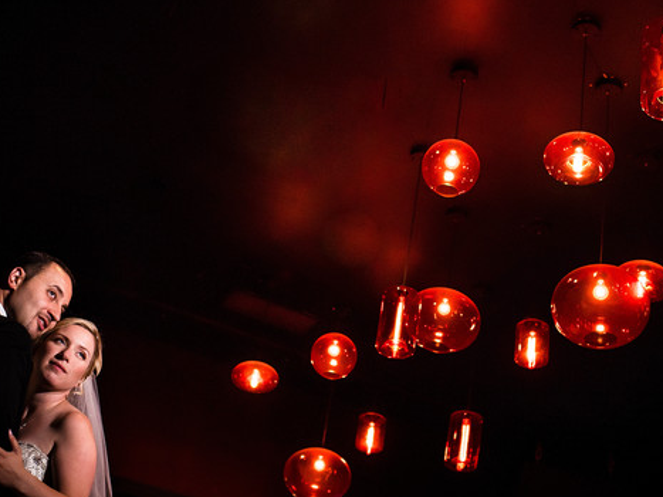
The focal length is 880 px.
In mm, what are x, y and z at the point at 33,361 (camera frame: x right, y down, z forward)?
(-548, 207, 1632)

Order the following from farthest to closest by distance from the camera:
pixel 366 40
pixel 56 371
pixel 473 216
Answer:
pixel 473 216, pixel 366 40, pixel 56 371

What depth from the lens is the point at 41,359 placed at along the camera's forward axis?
5.36 feet

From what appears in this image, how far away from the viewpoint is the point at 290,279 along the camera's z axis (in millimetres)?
4854

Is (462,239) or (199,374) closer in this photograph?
(462,239)

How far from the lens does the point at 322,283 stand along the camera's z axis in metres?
4.87

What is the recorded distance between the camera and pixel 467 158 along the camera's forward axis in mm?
2968

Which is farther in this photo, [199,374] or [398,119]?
[199,374]

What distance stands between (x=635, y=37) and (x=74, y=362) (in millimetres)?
2286

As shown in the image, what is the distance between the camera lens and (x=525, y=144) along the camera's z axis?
11.9 feet

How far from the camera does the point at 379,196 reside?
13.4 feet

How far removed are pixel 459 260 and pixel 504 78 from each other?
1403 mm

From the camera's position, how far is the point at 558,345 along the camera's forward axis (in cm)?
507

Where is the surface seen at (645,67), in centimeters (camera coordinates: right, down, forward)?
(87, -50, 241)

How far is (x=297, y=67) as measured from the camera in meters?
3.37

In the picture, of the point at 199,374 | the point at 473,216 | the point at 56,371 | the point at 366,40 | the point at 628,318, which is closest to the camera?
the point at 56,371

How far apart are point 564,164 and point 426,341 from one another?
2.63 feet

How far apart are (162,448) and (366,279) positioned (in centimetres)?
169

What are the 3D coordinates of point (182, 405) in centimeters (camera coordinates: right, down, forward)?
(-92, 97, 545)

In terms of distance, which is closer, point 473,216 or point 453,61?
point 453,61

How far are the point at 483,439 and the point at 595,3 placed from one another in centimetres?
381

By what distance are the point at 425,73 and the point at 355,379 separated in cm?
291

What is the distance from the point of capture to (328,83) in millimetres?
3426
